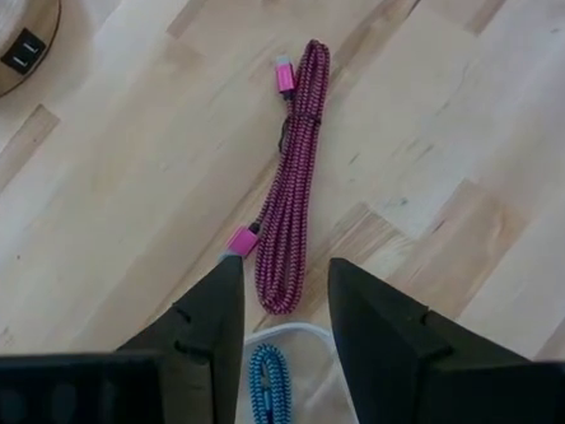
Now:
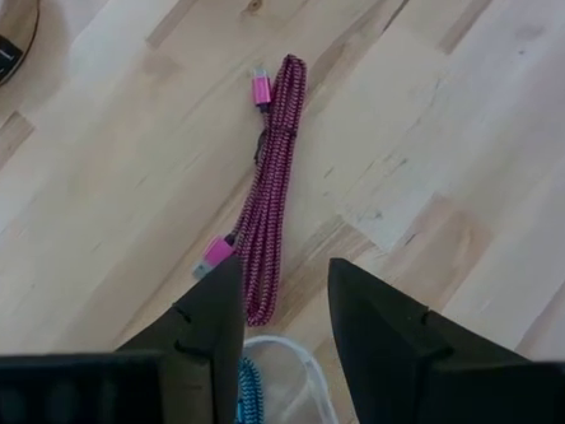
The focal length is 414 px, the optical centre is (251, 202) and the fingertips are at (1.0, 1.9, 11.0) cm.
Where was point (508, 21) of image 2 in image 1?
out of view
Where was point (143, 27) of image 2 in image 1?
[163, 17]
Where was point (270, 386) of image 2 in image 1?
[295, 374]
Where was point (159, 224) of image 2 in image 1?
[183, 214]
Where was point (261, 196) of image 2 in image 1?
[286, 184]
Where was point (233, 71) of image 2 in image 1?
[255, 59]
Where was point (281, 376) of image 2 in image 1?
[308, 363]
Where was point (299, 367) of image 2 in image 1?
[326, 354]
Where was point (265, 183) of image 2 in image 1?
[290, 170]
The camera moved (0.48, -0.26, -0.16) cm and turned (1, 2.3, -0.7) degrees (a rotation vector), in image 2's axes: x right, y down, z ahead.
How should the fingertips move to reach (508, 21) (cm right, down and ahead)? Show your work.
Same point in image 1: out of view, so can't triangulate
Estimated depth: about 26.7 cm
Right of the camera: about 16.8 cm
Down from the camera: about -11.9 cm
From the fingertips = (right, down, depth) - fingertips = (16.8, -11.9, 26.7) - (1.0, 1.9, 11.0) = (15.8, -13.8, 15.7) cm
Would the fingertips close on that exact spot? no
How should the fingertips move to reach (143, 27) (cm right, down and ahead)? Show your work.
Same point in image 1: (163, 17)
Lens distortion: small
With the camera's turn undone = (163, 17) rotated by (-1, -2.3, 0.7) degrees = (148, 23)
Disparity in x = 148 - 143 = 5 px, too small to triangulate
Estimated depth: about 29.2 cm
Right of the camera: about -7.7 cm
Down from the camera: about -12.5 cm
From the fingertips = (right, down, depth) - fingertips = (-7.7, -12.5, 29.2) - (1.0, 1.9, 11.0) = (-8.7, -14.4, 18.2) cm
Would the fingertips close on that exact spot? no
